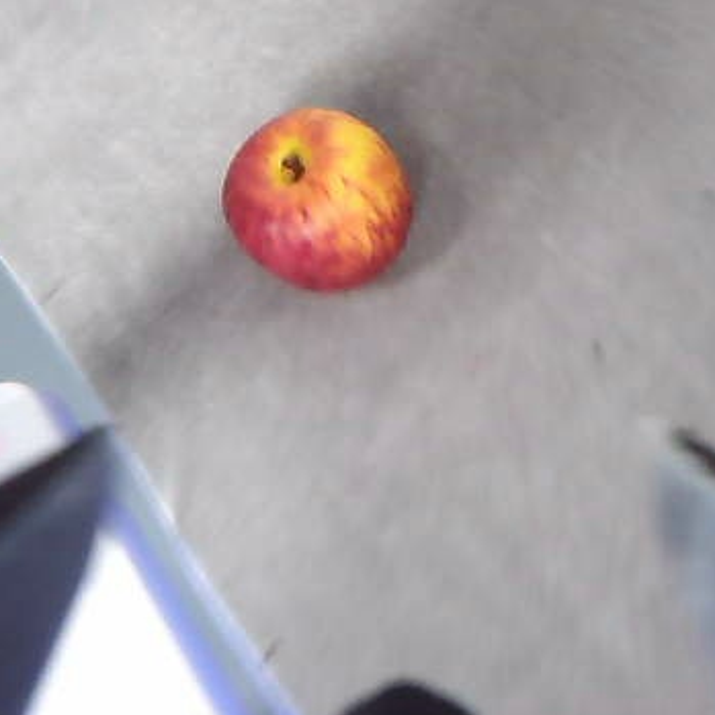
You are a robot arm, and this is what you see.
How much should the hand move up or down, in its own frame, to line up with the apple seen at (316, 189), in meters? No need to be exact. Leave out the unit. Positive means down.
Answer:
0.03
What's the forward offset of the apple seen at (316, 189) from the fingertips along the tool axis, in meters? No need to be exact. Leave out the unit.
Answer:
0.23
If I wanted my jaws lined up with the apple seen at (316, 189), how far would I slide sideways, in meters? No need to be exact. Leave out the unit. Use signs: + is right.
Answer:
-0.03
